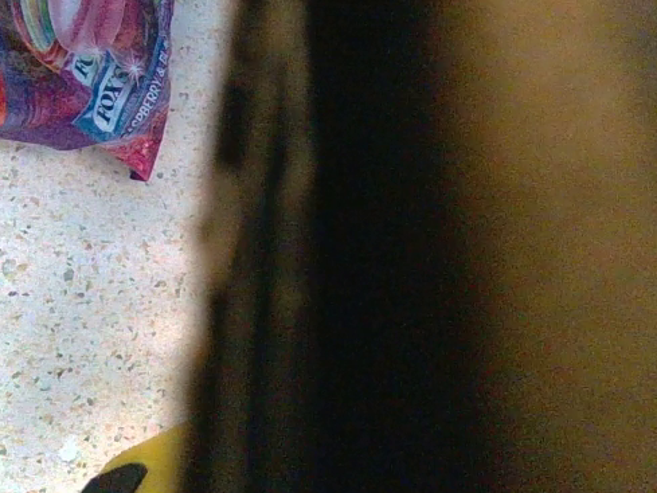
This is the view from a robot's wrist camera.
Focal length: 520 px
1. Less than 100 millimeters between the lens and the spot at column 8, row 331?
No
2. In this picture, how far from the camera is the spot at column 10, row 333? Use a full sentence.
The spot at column 10, row 333 sits 20 centimeters from the camera.
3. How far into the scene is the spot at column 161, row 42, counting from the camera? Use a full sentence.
Relative to the camera, the spot at column 161, row 42 sits at a depth of 21 centimeters.
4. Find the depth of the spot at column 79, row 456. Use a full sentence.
The distance between the lens and the spot at column 79, row 456 is 22 centimeters.
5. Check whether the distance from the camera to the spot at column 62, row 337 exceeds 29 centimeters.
No
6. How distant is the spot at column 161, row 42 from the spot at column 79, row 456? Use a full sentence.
The spot at column 161, row 42 lies at a distance from the spot at column 79, row 456 of about 18 centimeters.
